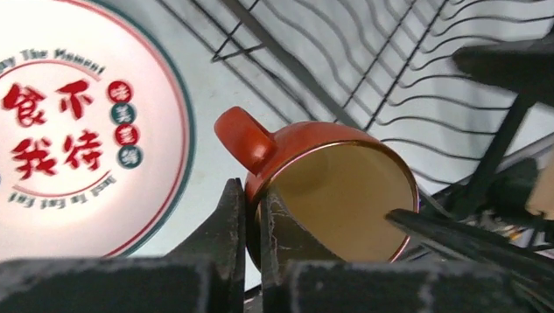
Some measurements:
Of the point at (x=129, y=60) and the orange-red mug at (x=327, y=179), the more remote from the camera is the point at (x=129, y=60).
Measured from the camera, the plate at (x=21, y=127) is 24.9 cm away.
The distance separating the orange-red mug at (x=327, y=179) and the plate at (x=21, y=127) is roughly 21.7 cm.
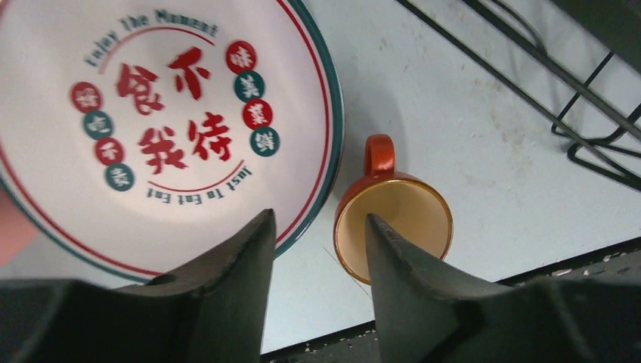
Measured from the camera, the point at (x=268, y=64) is 18.3 cm away.
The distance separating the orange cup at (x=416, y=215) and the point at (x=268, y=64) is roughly 11.6 cm.
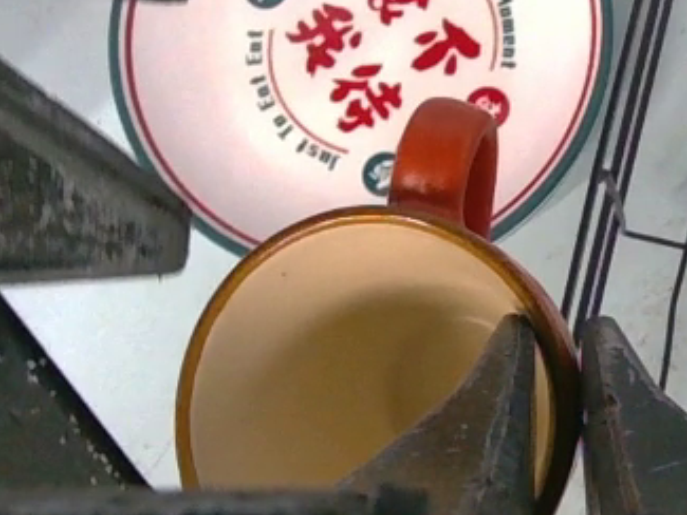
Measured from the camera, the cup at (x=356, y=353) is 16.0 cm away.
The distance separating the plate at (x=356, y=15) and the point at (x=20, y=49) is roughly 15.3 cm.
